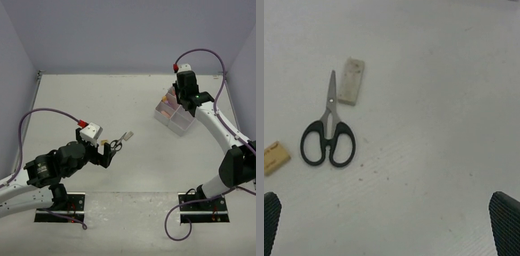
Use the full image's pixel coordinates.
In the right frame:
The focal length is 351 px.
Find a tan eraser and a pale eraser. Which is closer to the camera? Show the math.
Tan eraser: pixel (271, 158), depth ≈ 35.7 cm
Pale eraser: pixel (351, 81), depth ≈ 39.7 cm
Depths: 35.7 < 39.7
Closer: tan eraser
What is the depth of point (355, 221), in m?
0.363
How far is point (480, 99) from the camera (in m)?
0.426
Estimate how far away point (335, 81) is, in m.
0.405
